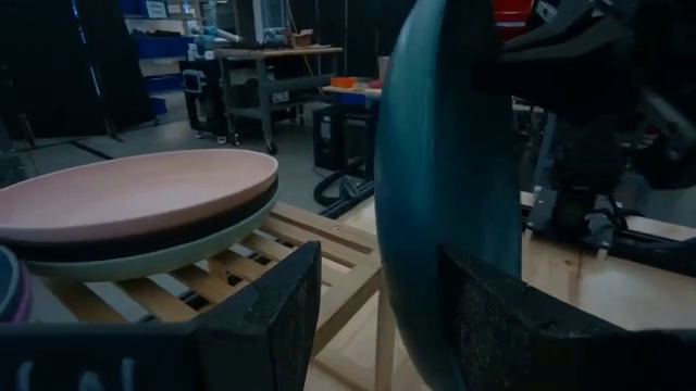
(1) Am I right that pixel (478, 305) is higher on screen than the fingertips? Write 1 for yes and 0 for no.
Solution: 0
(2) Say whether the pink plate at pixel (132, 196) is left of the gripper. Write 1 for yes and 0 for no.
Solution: 1
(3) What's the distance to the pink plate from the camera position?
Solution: 292 mm
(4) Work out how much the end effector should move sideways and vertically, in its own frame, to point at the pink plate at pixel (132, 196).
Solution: 193 mm to the left and 42 mm down
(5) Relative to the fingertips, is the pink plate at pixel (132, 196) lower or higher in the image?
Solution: higher
